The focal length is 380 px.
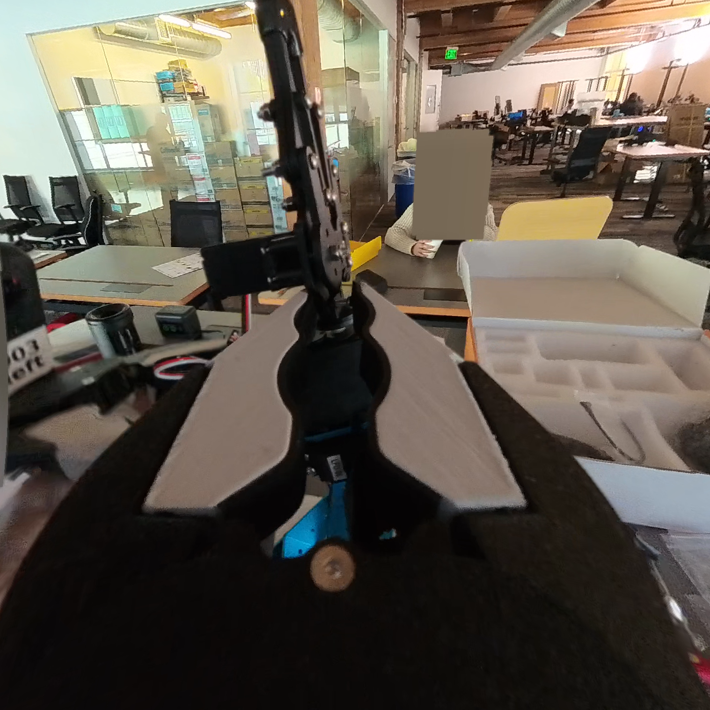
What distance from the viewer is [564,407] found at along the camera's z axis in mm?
481

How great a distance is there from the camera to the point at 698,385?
527 mm

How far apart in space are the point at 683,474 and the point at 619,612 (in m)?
0.43

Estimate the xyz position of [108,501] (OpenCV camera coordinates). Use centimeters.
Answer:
(-4.2, 2.5, 6.4)

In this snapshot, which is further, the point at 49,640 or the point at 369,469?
the point at 369,469

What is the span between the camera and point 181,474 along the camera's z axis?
68 millimetres

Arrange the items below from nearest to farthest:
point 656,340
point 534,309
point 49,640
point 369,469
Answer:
point 49,640 < point 369,469 < point 656,340 < point 534,309

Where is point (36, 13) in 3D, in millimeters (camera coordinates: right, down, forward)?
(-3319, -3537, 3490)

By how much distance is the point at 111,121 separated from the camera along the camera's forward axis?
4.05 meters

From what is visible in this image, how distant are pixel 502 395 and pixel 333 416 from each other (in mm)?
79

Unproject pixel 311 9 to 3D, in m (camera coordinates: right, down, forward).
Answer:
(-0.271, -2.059, 2.091)

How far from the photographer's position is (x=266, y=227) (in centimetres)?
445.0

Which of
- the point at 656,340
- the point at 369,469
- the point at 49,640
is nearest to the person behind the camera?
the point at 49,640

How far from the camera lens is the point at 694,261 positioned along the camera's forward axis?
343.9cm

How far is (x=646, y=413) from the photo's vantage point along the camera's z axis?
465mm

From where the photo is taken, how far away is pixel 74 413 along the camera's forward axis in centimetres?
17.4

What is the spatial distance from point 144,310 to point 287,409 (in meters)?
0.98

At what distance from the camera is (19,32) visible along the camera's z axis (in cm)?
362.2

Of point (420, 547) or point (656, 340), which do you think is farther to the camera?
point (656, 340)

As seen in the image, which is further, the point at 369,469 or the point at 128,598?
the point at 369,469

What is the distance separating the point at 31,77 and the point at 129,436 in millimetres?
6136

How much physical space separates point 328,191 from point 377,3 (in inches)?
227.87

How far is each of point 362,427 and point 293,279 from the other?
67mm
